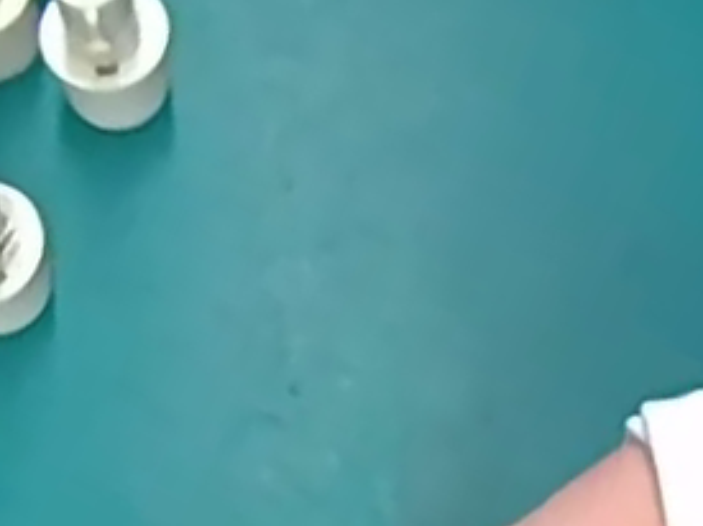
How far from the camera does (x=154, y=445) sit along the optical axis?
0.280 meters

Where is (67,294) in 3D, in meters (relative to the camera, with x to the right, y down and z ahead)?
(-0.054, 0.006, 0.290)

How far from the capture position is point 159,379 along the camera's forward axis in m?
0.284

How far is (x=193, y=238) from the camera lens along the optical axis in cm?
29.4

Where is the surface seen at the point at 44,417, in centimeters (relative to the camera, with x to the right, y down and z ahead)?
(-5.7, 2.9, 28.2)

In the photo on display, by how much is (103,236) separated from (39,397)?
0.111 ft

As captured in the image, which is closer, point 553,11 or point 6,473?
point 6,473

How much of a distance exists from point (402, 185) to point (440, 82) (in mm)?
25

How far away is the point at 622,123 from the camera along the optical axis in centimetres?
30.6

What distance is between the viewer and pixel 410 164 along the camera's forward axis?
0.980ft

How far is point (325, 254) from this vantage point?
29.1cm

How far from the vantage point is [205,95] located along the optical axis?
307 mm

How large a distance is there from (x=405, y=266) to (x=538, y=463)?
4.5cm

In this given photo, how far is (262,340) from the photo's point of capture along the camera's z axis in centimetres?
28.4

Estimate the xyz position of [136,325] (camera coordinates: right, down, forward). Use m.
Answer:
(-0.041, 0.012, 0.288)

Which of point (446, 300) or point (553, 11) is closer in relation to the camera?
point (446, 300)

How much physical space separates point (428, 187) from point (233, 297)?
0.044 m

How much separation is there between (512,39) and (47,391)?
0.118 metres

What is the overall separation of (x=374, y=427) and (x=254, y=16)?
92mm

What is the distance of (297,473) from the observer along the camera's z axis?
0.277 m
